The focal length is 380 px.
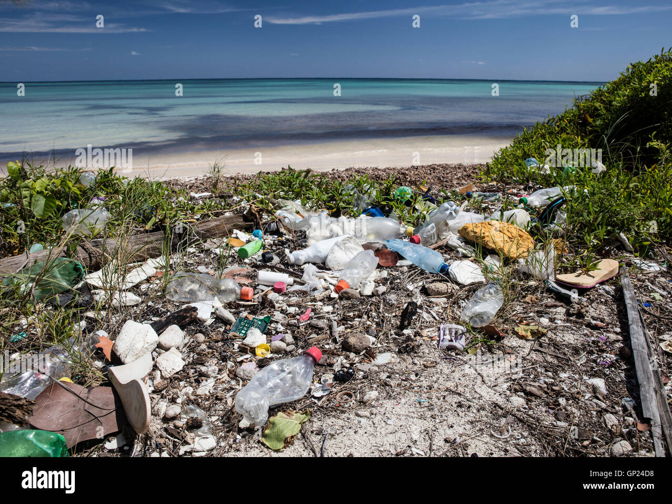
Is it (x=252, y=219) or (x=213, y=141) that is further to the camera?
(x=213, y=141)

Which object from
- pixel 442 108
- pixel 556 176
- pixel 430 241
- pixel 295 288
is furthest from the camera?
pixel 442 108

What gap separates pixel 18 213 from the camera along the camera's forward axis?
2.99m

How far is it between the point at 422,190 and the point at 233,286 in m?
2.64

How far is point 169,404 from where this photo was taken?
1723mm

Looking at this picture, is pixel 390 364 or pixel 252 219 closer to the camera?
pixel 390 364

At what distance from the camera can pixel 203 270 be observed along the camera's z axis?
285cm

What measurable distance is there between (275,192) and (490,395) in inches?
116

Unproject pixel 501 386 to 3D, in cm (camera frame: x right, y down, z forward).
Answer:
(77, 62, 178)

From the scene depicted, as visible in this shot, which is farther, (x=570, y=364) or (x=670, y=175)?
(x=670, y=175)

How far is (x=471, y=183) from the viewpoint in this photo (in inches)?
190

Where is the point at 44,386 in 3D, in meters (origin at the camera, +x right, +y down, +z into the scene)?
(-1.27, 0.58, 1.68)

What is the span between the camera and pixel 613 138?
4834 mm

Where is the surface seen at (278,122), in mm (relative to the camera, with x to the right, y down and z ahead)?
(-2096, -4744, 14018)

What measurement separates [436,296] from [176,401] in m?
1.64

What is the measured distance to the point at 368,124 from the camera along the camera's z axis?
13.6 meters

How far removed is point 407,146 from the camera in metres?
9.58

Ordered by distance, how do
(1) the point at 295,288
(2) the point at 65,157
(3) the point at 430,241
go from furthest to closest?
(2) the point at 65,157 → (3) the point at 430,241 → (1) the point at 295,288

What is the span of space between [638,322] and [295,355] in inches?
72.8

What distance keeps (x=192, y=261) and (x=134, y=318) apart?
0.77 meters

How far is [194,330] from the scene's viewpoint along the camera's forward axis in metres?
2.21

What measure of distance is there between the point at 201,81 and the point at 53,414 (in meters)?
68.4

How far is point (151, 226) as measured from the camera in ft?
9.96
